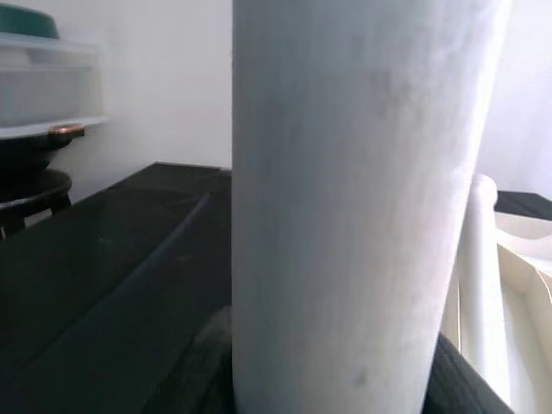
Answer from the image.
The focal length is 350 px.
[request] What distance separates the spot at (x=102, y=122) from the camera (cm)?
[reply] 80.4 cm
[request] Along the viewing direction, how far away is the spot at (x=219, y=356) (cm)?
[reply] 6.4 cm
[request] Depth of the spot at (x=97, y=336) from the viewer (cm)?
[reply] 29.6 cm
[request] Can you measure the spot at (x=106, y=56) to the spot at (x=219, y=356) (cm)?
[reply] 86.7 cm
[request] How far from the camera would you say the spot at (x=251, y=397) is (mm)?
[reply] 62 mm
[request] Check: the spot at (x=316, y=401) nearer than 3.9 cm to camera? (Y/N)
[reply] N
